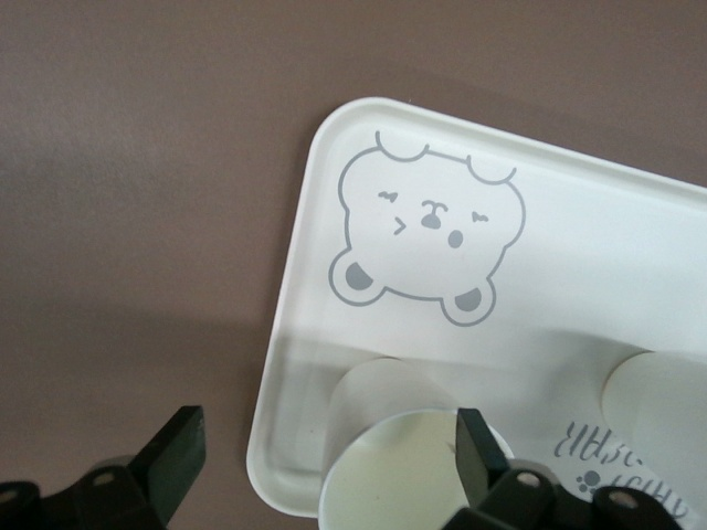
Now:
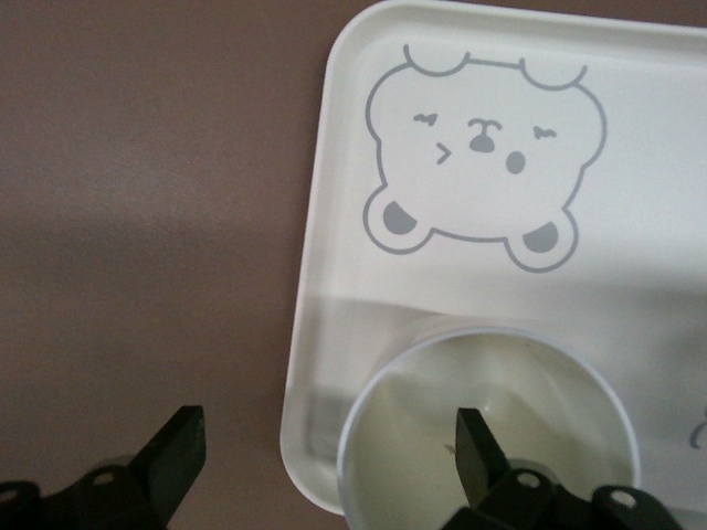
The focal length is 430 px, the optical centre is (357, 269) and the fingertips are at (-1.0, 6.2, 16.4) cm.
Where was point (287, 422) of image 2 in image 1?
[254, 440]
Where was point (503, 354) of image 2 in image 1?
[432, 389]
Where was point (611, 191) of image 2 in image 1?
[523, 267]
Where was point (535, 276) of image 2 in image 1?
[460, 329]
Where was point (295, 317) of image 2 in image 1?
[268, 350]
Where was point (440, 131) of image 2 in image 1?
[398, 208]
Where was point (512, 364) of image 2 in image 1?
[437, 398]
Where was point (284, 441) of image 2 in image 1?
[250, 455]
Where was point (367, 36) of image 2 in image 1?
[347, 122]
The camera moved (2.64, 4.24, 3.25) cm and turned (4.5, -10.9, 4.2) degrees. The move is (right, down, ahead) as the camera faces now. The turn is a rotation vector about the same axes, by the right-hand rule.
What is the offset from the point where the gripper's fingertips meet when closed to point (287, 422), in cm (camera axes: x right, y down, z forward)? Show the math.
In image 1: (254, 440)
Lens distortion: small
Corrected for the turn = (254, 440) rotated by (-4.5, 10.9, -4.2) degrees = (350, 480)
Parallax in x = 350 - 287 = 63 px
Pixels from centre = 350 - 357 = -7 px
Depth = (focal length · move right - pixels from centre · move ahead) / parallax = (430 · 2.64 - (-7) · 3.25) / 63 = (1135.2 - (-22.75)) / 63 = 1157.95 / 63 = 18.4 cm
Right of the camera = (x - centre x) · depth / focal length = (287 - 357) · 18.4 / 430 = -3.0 cm
Down from the camera = (y - centre y) · depth / focal length = (422 - 269) · 18.4 / 430 = 6.5 cm
From the fingertips = (right, down, depth) - fingertips = (-3.0, 6.5, 18.4) - (-1.0, 6.2, 16.4) = (-2.0, 0.3, 2.0) cm
Between the fingers? no
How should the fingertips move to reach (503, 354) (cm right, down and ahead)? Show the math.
In image 1: (432, 389)
Lens distortion: small
Corrected for the turn = (432, 389) rotated by (-4.5, 10.9, -4.2) degrees = (534, 425)
Parallax in y = 425 - 354 = 71 px
Pixels from centre = 425 - 269 = 156 px
Depth = (focal length · move down - pixels from centre · move ahead) / parallax = (430 · 4.24 - 156 · 3.25) / 71 = (1823.2 - 507) / 71 = 1316.2 / 71 = 18.5 cm
Right of the camera = (x - centre x) · depth / focal length = (503 - 357) · 18.5 / 430 = 6.3 cm
Down from the camera = (y - centre y) · depth / focal length = (354 - 269) · 18.5 / 430 = 3.7 cm
From the fingertips = (right, down, depth) - fingertips = (6.3, 3.7, 18.5) - (-1.0, 6.2, 16.4) = (7.3, -2.5, 2.1) cm
Between the fingers? no
